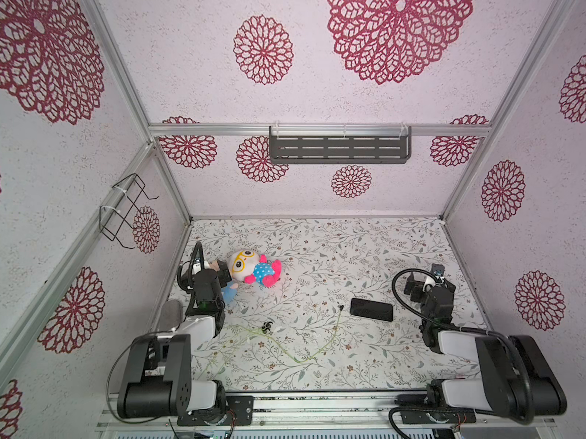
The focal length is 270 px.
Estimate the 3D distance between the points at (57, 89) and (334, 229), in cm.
94.9
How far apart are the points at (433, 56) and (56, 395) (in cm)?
130.5
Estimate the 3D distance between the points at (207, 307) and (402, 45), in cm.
90.3
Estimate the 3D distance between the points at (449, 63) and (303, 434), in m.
1.129
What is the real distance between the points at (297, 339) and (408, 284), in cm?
39.7
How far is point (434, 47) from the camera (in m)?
0.782
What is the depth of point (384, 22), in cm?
73.2
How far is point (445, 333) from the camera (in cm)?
64.7
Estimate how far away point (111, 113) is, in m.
0.788
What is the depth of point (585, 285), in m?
0.661
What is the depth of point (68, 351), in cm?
65.0
